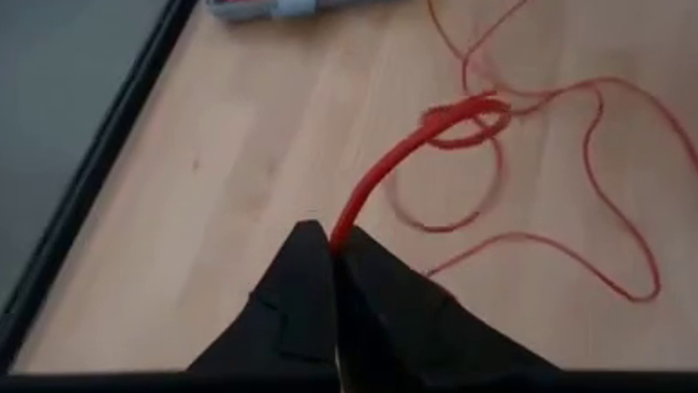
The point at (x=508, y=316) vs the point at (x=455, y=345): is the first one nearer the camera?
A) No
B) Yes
A
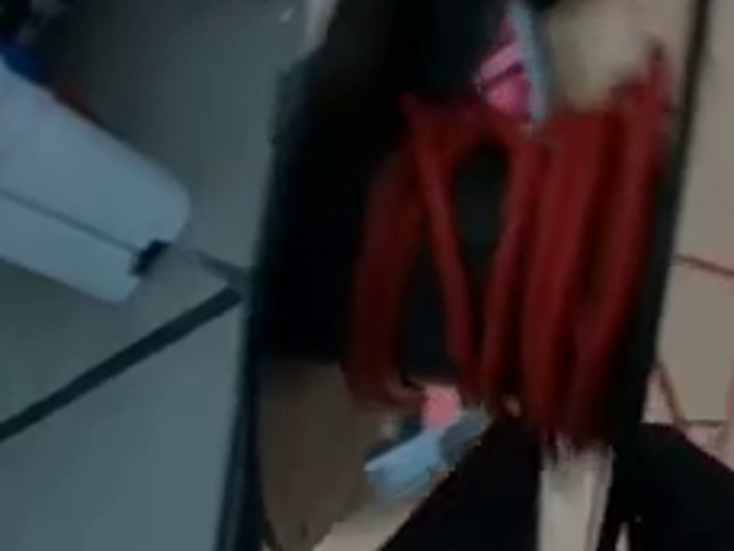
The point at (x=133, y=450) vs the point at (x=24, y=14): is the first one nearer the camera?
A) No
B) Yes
B
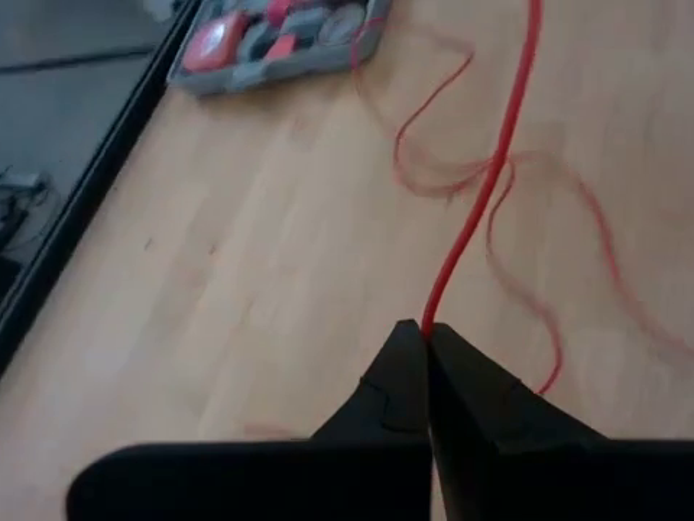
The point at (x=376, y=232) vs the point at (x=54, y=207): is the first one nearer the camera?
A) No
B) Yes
B
